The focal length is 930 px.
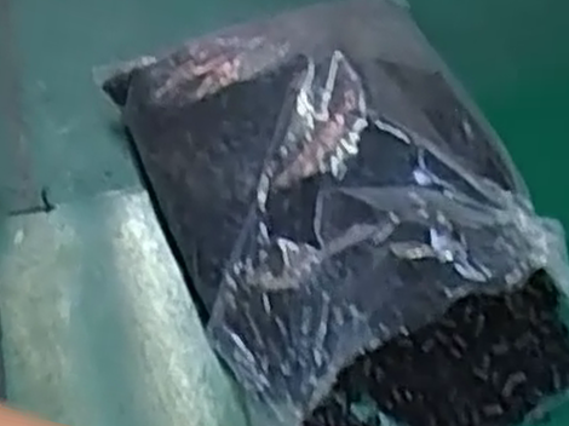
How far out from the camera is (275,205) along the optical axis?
1.511 ft

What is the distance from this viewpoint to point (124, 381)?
1.555 feet

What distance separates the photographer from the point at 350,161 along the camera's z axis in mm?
455

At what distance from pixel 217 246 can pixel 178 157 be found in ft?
0.224

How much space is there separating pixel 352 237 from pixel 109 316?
0.149m

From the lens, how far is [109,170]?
577 millimetres

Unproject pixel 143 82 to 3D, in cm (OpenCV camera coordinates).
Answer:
(-8.8, -8.1, 57.4)

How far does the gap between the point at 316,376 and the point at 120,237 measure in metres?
0.173

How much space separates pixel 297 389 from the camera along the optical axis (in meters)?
0.425

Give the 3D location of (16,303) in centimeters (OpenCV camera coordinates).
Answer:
(-14.6, 4.9, 50.4)

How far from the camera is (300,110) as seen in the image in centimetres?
49.3

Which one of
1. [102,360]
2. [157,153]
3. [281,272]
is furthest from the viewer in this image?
[157,153]

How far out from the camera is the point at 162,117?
55.0 centimetres

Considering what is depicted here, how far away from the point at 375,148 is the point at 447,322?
0.307 feet

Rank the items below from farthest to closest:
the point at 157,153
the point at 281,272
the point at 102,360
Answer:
the point at 157,153 > the point at 102,360 > the point at 281,272

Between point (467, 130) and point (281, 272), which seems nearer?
point (281, 272)

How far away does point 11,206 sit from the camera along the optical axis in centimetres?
55.7

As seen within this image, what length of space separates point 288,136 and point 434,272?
11.5 cm

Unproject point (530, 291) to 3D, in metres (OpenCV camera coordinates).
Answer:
(0.123, 0.039, 0.480)

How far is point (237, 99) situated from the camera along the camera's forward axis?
0.525 meters

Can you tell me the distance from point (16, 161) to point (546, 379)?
0.341 m

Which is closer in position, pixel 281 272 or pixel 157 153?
pixel 281 272
